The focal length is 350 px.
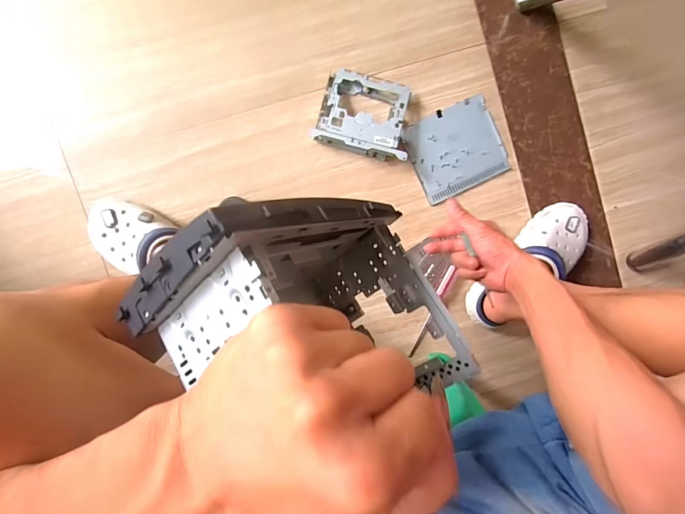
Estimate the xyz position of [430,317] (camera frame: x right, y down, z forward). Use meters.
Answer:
(0.077, 0.053, 0.314)

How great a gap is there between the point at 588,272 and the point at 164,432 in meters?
0.83

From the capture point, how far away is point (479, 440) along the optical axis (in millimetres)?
405

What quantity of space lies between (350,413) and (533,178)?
0.70m

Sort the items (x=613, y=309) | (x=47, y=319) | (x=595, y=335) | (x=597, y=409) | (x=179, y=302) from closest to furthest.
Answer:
(x=179, y=302)
(x=47, y=319)
(x=597, y=409)
(x=595, y=335)
(x=613, y=309)

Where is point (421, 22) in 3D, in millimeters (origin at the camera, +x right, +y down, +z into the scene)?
(142, -427, 645)

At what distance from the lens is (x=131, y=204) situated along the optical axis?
1.963 feet

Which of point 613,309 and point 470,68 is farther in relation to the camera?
point 470,68

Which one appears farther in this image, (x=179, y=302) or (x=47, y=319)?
(x=47, y=319)

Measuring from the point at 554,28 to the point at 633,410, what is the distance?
26.62 inches

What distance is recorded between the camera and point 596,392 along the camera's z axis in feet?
0.99

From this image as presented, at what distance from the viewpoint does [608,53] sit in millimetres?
651

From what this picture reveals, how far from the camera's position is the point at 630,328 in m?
0.41

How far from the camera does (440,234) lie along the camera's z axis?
53.5 centimetres

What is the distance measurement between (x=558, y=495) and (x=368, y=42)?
70.5 cm

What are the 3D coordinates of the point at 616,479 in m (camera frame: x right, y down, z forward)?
(0.202, 0.164, 0.263)

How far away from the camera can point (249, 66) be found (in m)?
0.62

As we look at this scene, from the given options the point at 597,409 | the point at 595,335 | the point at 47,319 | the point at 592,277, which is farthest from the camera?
the point at 592,277

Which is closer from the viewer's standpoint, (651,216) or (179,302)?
(179,302)

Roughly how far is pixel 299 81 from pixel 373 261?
43.9 cm

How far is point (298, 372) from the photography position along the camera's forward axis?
11.8 cm

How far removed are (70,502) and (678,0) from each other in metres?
0.99

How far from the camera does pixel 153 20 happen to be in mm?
617
